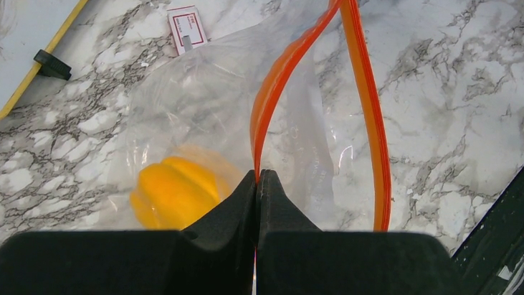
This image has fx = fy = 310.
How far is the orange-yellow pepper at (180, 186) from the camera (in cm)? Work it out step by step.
Real span: about 8.2 cm
Edge pixels: (137, 218), (206, 168)
Span in pixels = sqrt((206 - 137)^2 + (218 - 168)^2) = 85 px
Depth = focal length * real span / span in pixels = 310 * 8.2 / 85 = 29.9 cm
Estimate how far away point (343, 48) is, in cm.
41.6
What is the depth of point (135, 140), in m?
0.333
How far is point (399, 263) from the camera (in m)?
0.032
